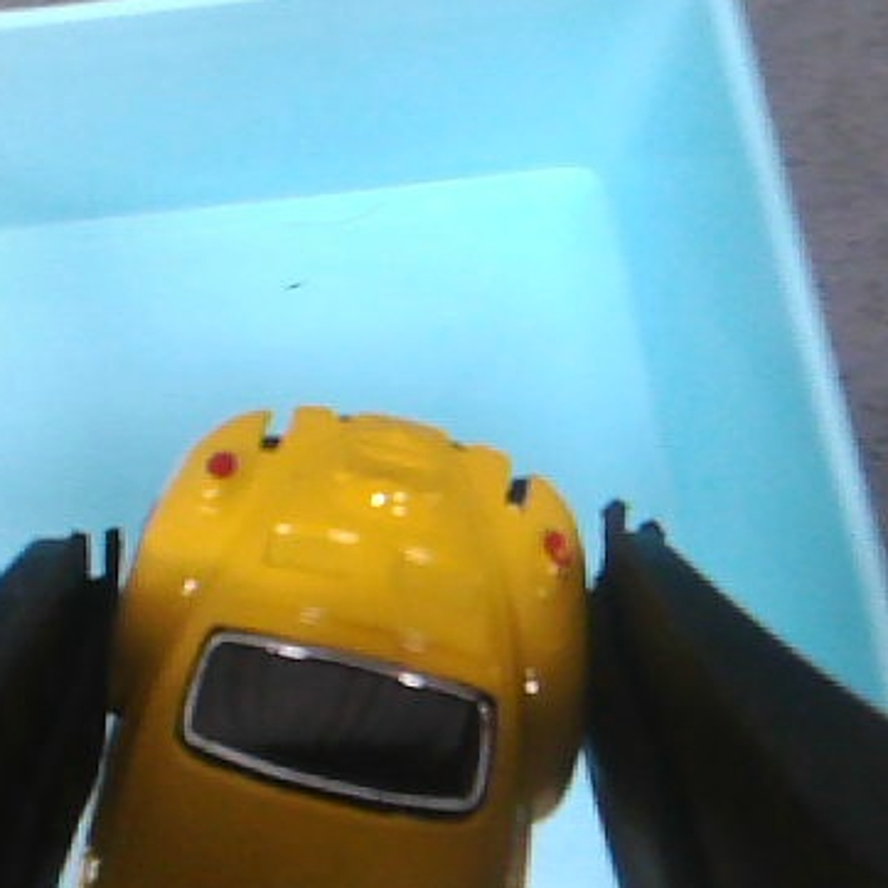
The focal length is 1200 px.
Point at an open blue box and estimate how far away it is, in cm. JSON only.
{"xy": [193, 99], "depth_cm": 29.2}
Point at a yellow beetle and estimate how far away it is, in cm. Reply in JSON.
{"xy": [291, 849], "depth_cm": 9.5}
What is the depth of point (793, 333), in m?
0.235
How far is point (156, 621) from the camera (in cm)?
10.6
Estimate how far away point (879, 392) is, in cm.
33.4
